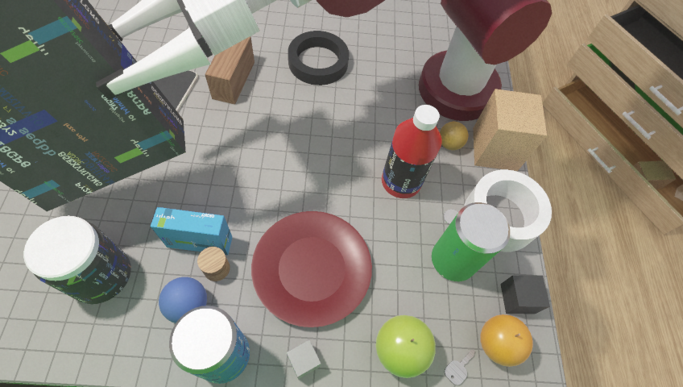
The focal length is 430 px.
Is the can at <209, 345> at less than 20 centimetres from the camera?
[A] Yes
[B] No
[B]
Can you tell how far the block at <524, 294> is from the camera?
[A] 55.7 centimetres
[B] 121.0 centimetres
[A]
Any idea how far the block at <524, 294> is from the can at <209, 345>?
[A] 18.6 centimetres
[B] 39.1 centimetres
[B]
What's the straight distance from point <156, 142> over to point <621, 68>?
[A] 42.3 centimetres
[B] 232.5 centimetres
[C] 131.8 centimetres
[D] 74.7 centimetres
[C]
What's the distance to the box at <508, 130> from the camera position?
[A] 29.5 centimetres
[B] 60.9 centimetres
[B]
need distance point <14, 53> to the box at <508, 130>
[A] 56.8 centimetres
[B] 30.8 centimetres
[A]
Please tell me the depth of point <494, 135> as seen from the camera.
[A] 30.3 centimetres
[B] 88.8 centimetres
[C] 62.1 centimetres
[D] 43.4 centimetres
[C]
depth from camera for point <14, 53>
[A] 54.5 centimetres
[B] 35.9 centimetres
[B]
